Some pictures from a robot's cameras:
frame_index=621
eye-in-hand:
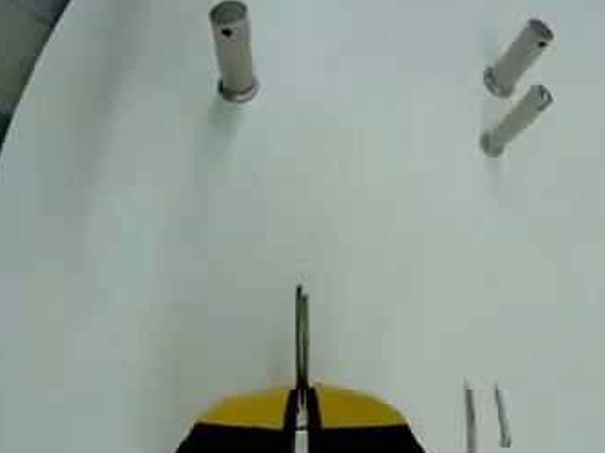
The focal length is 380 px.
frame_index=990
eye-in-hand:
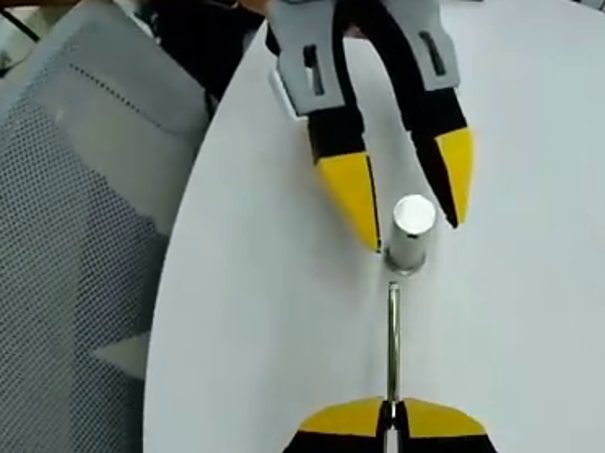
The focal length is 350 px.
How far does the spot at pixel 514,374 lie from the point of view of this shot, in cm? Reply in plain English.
The spot at pixel 514,374 sits about 16.1 cm away.

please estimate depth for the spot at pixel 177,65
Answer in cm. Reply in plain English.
Close to 26.7 cm.

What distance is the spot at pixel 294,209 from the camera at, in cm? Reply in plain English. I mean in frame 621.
20.7 cm or so.

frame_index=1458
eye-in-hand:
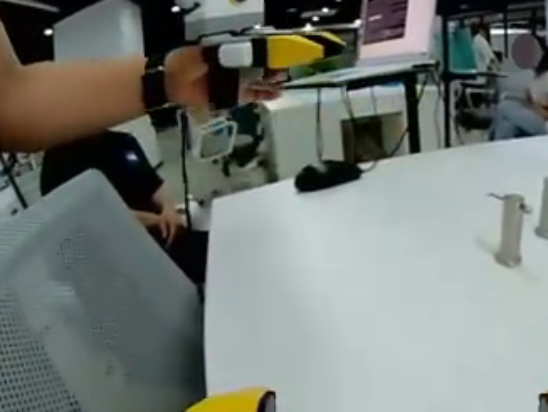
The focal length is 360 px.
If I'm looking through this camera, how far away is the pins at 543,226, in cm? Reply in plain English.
The camera is 28.6 cm from the pins at 543,226.

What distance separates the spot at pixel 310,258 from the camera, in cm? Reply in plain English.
35.9 cm, roughly.

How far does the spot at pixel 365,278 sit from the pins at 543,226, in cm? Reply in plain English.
Somewhere around 19.7 cm.

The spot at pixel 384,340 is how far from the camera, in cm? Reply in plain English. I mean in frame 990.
Depth: 18.7 cm.

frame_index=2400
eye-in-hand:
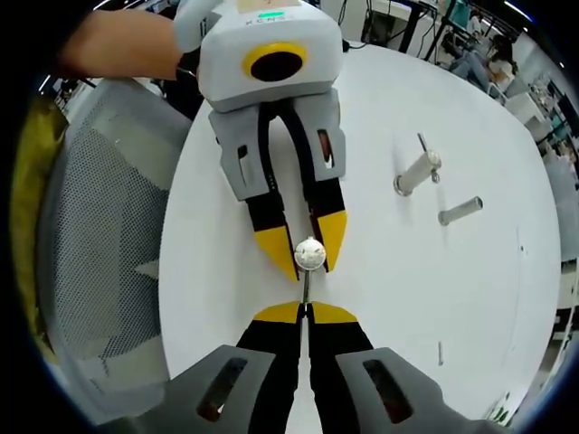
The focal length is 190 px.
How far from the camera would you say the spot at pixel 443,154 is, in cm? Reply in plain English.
I'd estimate 21.0 cm.

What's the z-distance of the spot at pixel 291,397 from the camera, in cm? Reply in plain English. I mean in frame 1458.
Somewhere near 20.0 cm.

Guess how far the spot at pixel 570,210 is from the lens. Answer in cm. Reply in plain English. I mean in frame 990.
Around 19.2 cm.

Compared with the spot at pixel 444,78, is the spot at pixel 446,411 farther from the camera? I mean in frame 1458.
no

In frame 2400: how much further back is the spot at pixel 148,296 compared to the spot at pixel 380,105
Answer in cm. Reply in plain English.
3.6 cm, approximately.

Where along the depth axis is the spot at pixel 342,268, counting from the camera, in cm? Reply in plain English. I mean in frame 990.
21.0 cm.

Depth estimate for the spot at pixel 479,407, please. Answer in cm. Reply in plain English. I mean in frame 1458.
15.0 cm, roughly.

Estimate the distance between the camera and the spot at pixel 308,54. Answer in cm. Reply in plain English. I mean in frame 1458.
About 26.3 cm from the camera.

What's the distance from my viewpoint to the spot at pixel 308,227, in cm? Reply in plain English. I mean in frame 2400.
Estimated at 18.4 cm.

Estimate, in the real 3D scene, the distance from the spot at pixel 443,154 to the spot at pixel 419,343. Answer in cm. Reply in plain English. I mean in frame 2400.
Just about 25.2 cm.

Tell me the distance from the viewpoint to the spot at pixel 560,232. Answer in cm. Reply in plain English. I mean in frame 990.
Close to 18.8 cm.

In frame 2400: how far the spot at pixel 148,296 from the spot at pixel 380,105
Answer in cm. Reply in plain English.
Close to 52.5 cm.

